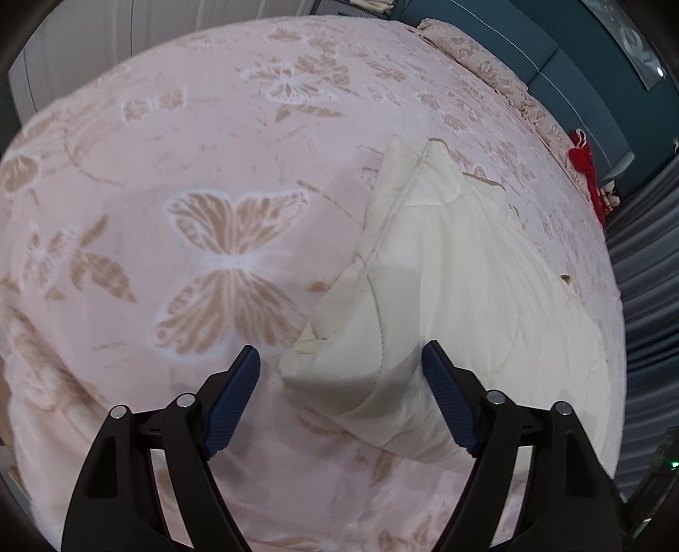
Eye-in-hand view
Are the camera and the pink butterfly bedspread seen at [178, 178] separated by more than 6.4 centimeters? True or false?

True.

Is pixel [478, 114] in excess of 100 centimeters from the lens? True or false?

False.

Please determine whether pixel [166, 319] is closer to the camera than pixel [561, 221]. True or false?

True.

depth of pixel [506, 128]
Roughly is fine. Use a full sentence.

Along the camera's viewing axis, pixel [506, 128] is 59 centimeters out.

Depth estimate for pixel [305, 73], please. Roughly is fine. Use a full sentence.

In this image, the depth of pixel [305, 73] is roughly 27 centimeters.

Please give distance of the pink butterfly bedspread seen at [178, 178] from pixel [305, 73]. Roughly is fine. Use a full sentence.

Taking depth into account, the pink butterfly bedspread seen at [178, 178] and pixel [305, 73] are 25 centimeters apart.

